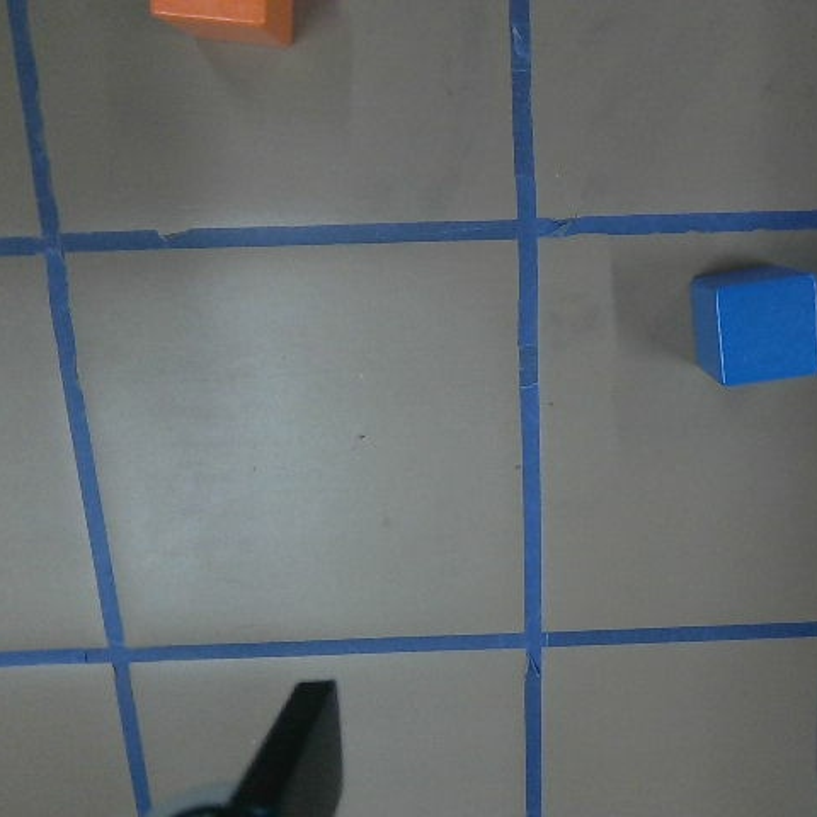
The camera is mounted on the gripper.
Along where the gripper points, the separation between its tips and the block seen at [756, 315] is 227 millimetres.
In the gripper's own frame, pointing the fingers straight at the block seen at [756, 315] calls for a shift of 102 millimetres to the right and 77 millimetres up.
